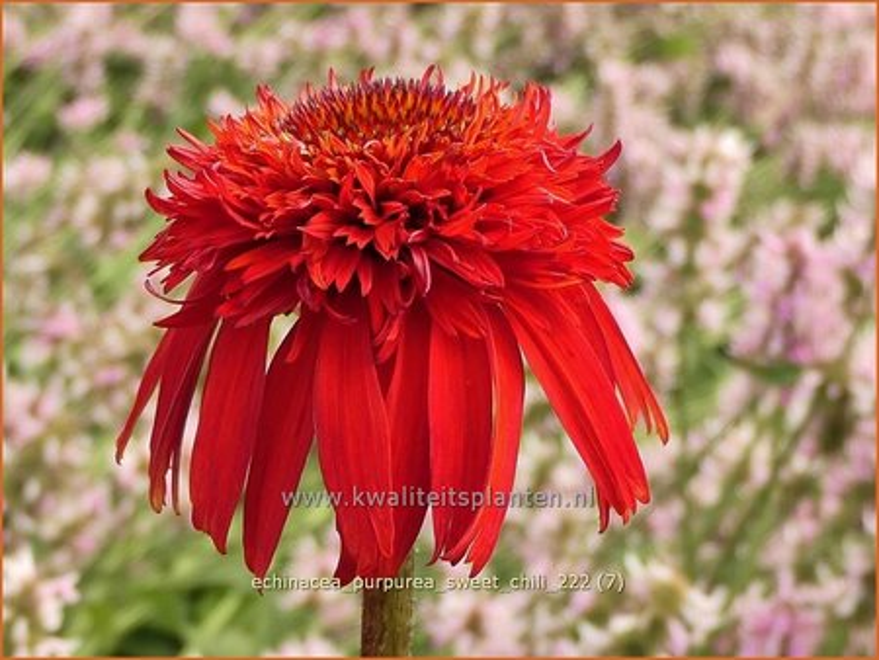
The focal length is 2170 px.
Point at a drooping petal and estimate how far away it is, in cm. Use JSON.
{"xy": [354, 440], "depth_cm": 25.1}
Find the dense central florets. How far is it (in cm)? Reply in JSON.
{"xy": [387, 200], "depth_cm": 26.6}
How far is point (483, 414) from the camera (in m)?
0.256
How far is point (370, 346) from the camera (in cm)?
25.7
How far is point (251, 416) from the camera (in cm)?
25.6
